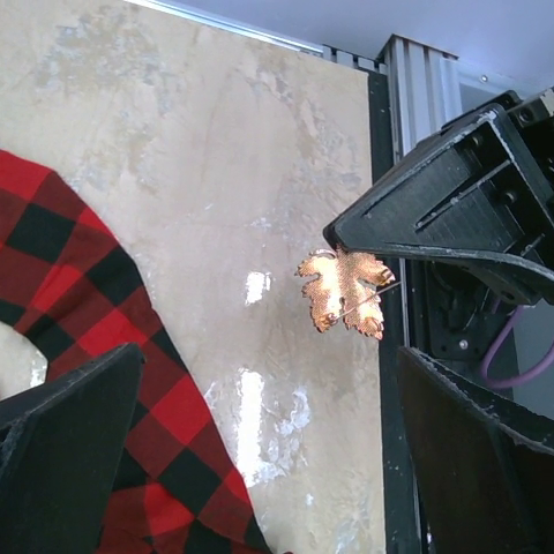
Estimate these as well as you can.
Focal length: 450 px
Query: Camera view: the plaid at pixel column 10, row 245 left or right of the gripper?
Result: Left
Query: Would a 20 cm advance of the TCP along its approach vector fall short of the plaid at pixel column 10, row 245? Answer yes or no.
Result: No
